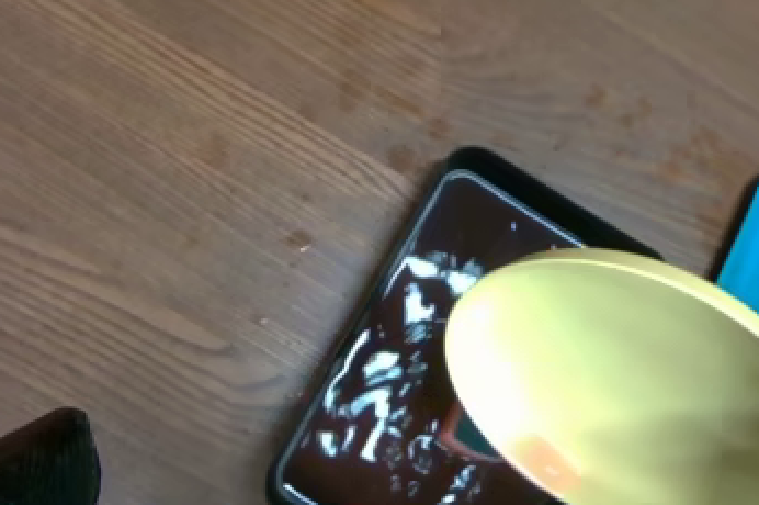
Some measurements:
left or right of the jaws: the pale yellow-green plate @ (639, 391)
Answer: Right
Determine the axial distance between the fingertips and the pale yellow-green plate. Use cm.
Answer: 19.2 centimetres
